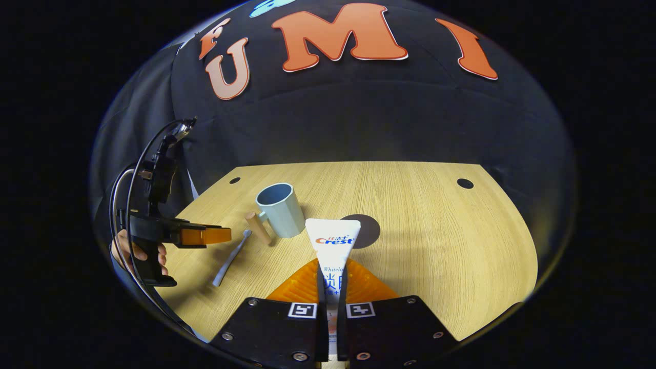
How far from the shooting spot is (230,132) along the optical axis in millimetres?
586

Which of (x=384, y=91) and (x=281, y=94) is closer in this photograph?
(x=384, y=91)

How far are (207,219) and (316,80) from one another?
56.2 cm

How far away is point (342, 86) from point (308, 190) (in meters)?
0.336

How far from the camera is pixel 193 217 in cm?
41.5

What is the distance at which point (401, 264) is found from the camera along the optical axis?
0.214 meters

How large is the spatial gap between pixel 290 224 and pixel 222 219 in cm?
25.5

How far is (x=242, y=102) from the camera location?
1.522 feet

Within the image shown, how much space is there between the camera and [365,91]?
35.3cm

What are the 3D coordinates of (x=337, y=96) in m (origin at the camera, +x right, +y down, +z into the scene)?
(0.019, -0.291, 0.386)

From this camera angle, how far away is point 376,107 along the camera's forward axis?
0.382m

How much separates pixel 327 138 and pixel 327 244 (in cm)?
43.8

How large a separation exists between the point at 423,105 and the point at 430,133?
0.098 metres

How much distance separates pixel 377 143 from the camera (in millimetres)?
466

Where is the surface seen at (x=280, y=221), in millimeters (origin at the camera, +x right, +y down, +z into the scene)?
(-88, 63, 276)

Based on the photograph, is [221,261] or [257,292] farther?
[221,261]

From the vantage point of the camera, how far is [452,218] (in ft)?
0.852

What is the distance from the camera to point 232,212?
404 millimetres

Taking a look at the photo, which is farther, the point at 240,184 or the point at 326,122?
the point at 240,184

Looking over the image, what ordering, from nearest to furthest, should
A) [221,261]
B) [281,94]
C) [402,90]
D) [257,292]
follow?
[257,292] < [221,261] < [402,90] < [281,94]

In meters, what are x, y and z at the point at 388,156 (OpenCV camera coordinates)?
(0.183, -0.120, 0.489)

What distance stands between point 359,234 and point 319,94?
1.385ft

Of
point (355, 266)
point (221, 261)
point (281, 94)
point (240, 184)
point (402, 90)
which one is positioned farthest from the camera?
point (240, 184)
